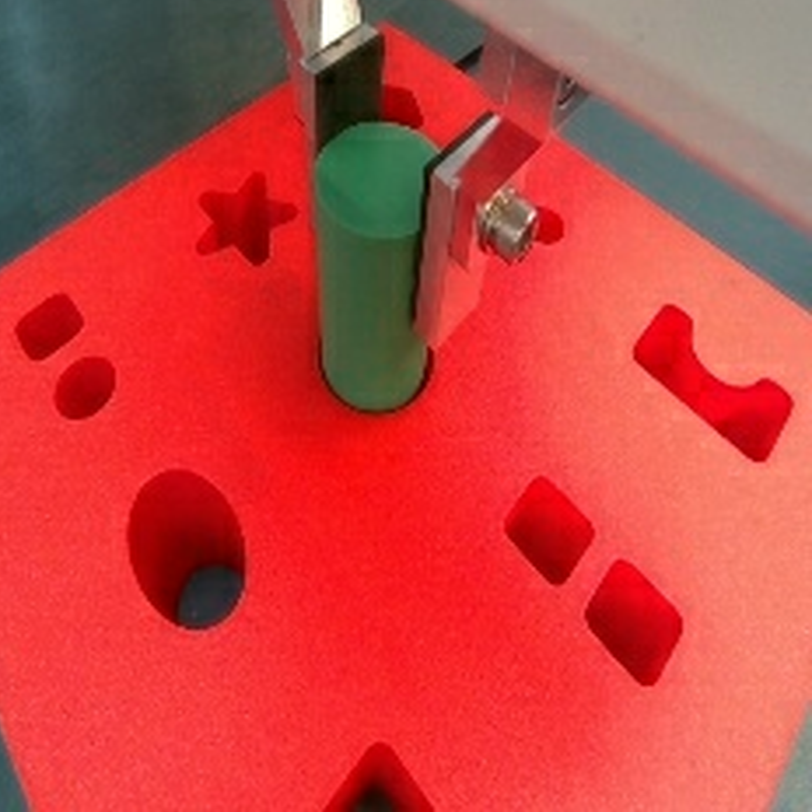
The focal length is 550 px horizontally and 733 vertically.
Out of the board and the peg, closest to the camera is the peg.
